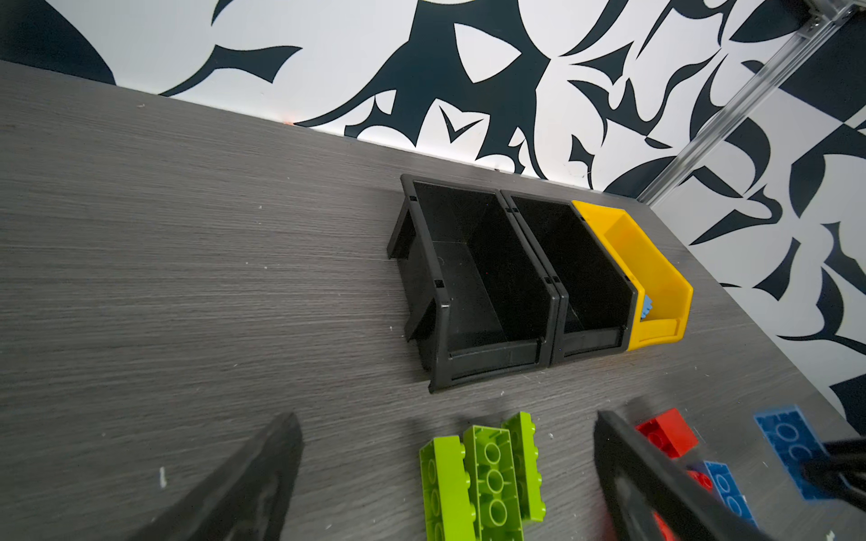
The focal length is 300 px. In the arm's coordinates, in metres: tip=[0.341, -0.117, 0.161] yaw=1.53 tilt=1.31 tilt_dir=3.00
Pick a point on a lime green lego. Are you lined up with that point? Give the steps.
Lime green lego: pixel (494, 500)
Spot straight below the gripper: (355, 517)
Error right in the picture ≈ 0.086 m
Error up in the picture ≈ 0.011 m
Picture right, in the arm's axes = (cos(yaw), sin(yaw)) = (cos(1.53), sin(1.53)) = (0.041, 0.999)
Picture up, in the arm's axes = (-sin(yaw), cos(yaw)) = (-0.999, 0.041)
Move = error right * picture right + error up * picture up = 0.086 * (0.041, 0.999) + 0.011 * (-0.999, 0.041) = (-0.007, 0.086) m
Goal = tip + move = (0.341, -0.117) + (-0.007, 0.086) = (0.334, -0.031) m
Distance to move = sqrt((-0.007)^2 + 0.086^2) = 0.086 m
Lined up (within 0.02 m)? 0.086 >= 0.02, so no
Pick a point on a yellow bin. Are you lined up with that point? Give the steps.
Yellow bin: pixel (656, 280)
Spot straight below the gripper: (355, 517)
Error right in the picture ≈ 0.340 m
Error up in the picture ≈ 0.245 m
Picture right, in the arm's axes = (cos(yaw), sin(yaw)) = (cos(1.53), sin(1.53)) = (0.041, 0.999)
Picture up, in the arm's axes = (-sin(yaw), cos(yaw)) = (-0.999, 0.041)
Move = error right * picture right + error up * picture up = 0.340 * (0.041, 0.999) + 0.245 * (-0.999, 0.041) = (-0.231, 0.350) m
Goal = tip + move = (0.341, -0.117) + (-0.231, 0.350) = (0.110, 0.233) m
Distance to move = sqrt((-0.231)^2 + 0.350^2) = 0.419 m
Lined up (within 0.02 m)? 0.419 >= 0.02, so no
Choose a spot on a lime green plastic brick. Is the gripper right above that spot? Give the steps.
Lime green plastic brick: pixel (518, 425)
Spot straight below the gripper: (355, 517)
Error right in the picture ≈ 0.109 m
Error up in the picture ≈ 0.055 m
Picture right, in the arm's axes = (cos(yaw), sin(yaw)) = (cos(1.53), sin(1.53)) = (0.041, 0.999)
Picture up, in the arm's axes = (-sin(yaw), cos(yaw)) = (-0.999, 0.041)
Move = error right * picture right + error up * picture up = 0.109 * (0.041, 0.999) + 0.055 * (-0.999, 0.041) = (-0.050, 0.111) m
Goal = tip + move = (0.341, -0.117) + (-0.050, 0.111) = (0.291, -0.006) m
Distance to move = sqrt((-0.050)^2 + 0.111^2) = 0.122 m
Lined up (within 0.02 m)? 0.122 >= 0.02, so no
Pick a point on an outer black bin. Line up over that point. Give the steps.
Outer black bin: pixel (482, 295)
Spot straight below the gripper: (355, 517)
Error right in the picture ≈ 0.104 m
Error up in the picture ≈ 0.193 m
Picture right, in the arm's axes = (cos(yaw), sin(yaw)) = (cos(1.53), sin(1.53)) = (0.041, 0.999)
Picture up, in the arm's axes = (-sin(yaw), cos(yaw)) = (-0.999, 0.041)
Move = error right * picture right + error up * picture up = 0.104 * (0.041, 0.999) + 0.193 * (-0.999, 0.041) = (-0.189, 0.112) m
Goal = tip + move = (0.341, -0.117) + (-0.189, 0.112) = (0.152, -0.005) m
Distance to move = sqrt((-0.189)^2 + 0.112^2) = 0.220 m
Lined up before moving (within 0.02 m)? 0.220 >= 0.02, so no
